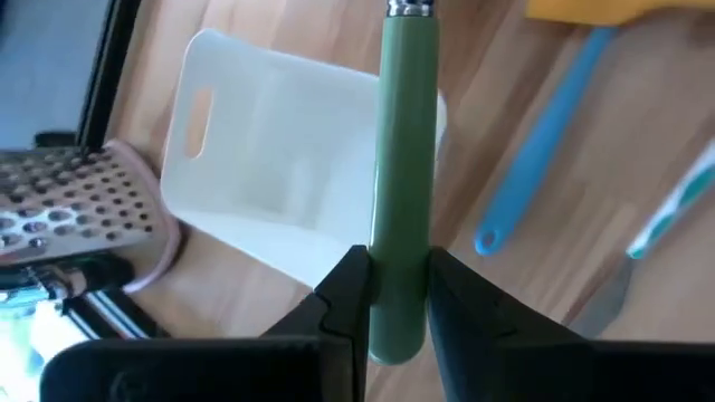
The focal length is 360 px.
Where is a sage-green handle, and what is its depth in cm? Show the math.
Position in the image: (404, 169)
Opposite edges: (376, 180), (433, 183)
Size in pixels = √((433 − 376)² + (183 − 180)²) = 57 px
Physical size ≈ 1.5 cm
Distance from the camera = focal length × physical size / size in pixels = 360 × 1.5 / 57 = 9.5 cm
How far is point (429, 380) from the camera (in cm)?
29.0
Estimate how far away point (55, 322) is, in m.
0.469
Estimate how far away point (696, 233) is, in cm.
21.5
